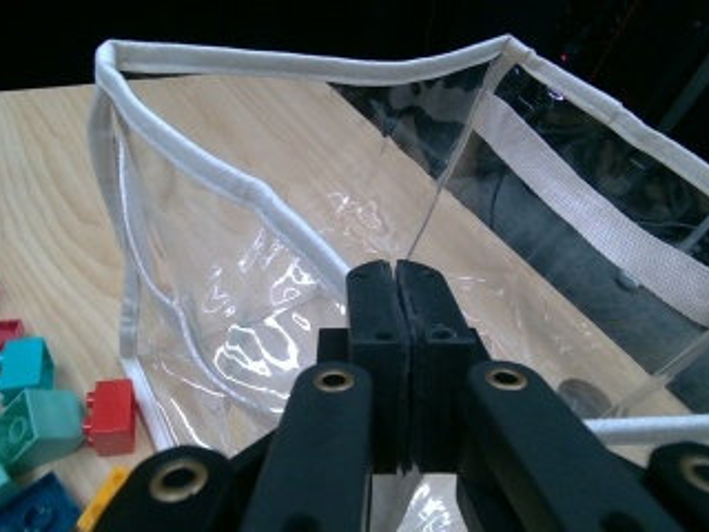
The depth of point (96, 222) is 39.1 cm.
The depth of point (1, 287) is 33.1 cm.
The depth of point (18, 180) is 40.1 cm.
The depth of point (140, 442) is 28.2 cm.
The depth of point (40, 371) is 26.6 cm.
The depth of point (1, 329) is 30.1 cm.
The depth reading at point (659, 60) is 174.2 cm.
